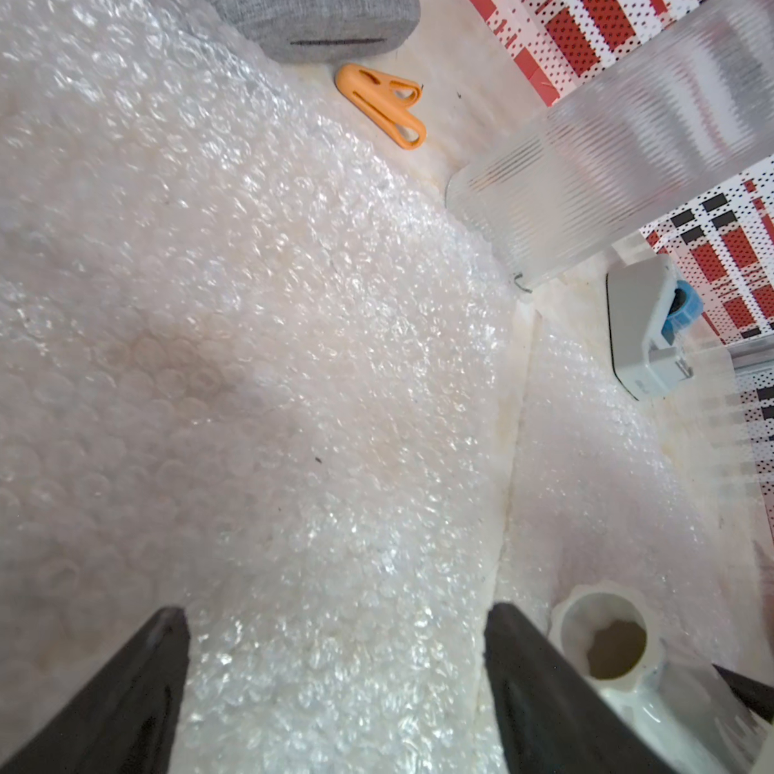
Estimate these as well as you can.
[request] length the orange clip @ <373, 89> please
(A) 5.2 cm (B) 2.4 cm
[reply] A
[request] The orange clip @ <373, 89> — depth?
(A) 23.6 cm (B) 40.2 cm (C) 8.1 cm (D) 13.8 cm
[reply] A
